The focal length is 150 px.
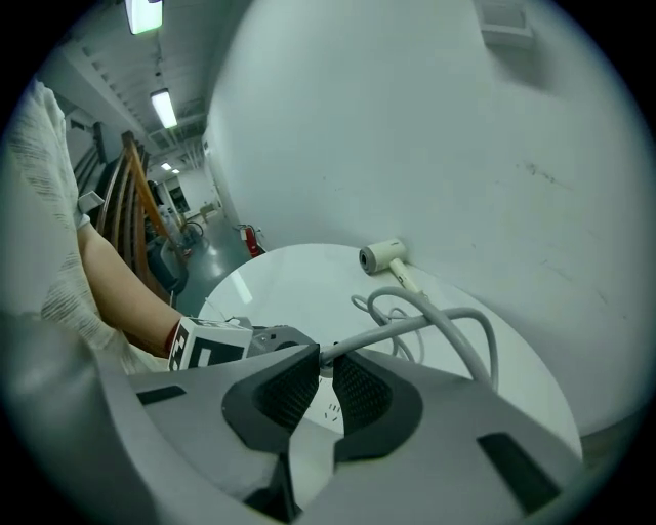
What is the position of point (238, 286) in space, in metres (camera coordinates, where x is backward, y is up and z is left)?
(-0.445, -0.068, 0.283)

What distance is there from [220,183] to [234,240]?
3.597 ft

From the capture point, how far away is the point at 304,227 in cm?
78.1

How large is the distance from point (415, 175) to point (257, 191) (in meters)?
1.13

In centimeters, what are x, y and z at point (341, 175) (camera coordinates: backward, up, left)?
(-44.8, 28.3, -4.3)

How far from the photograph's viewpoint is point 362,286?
385 millimetres

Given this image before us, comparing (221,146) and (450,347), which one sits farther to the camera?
(221,146)

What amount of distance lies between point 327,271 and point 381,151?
0.35 m

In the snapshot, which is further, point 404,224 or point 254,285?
point 254,285

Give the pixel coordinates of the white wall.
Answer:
(410, 123)

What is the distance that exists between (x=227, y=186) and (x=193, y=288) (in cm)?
160.6

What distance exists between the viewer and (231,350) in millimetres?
121

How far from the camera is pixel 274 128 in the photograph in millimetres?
558

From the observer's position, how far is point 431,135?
0.22 m

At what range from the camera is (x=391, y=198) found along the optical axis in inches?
14.44

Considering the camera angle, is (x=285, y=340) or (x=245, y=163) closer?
(x=285, y=340)

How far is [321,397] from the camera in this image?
0.21 metres

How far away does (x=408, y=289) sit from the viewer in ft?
1.11
